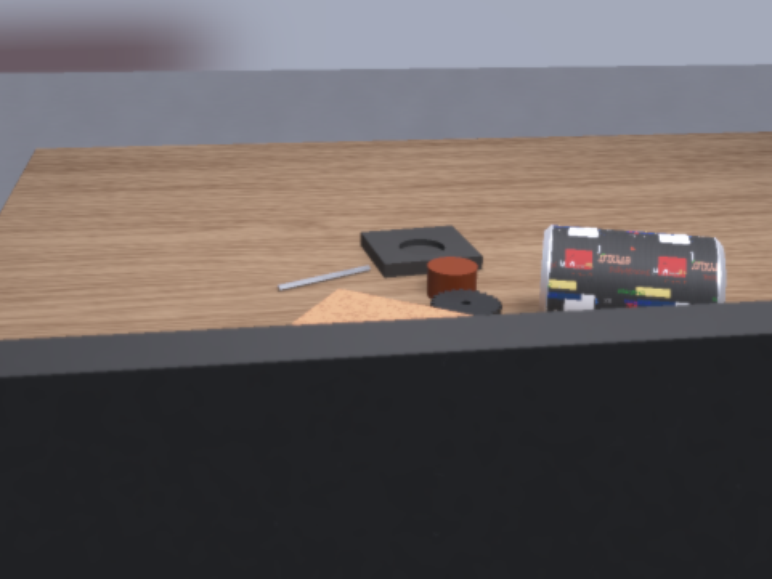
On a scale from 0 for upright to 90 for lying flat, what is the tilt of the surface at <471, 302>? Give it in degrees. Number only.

89

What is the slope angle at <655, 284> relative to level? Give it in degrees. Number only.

62

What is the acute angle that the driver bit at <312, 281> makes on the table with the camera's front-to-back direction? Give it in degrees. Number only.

56

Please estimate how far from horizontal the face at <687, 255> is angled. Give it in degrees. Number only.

29

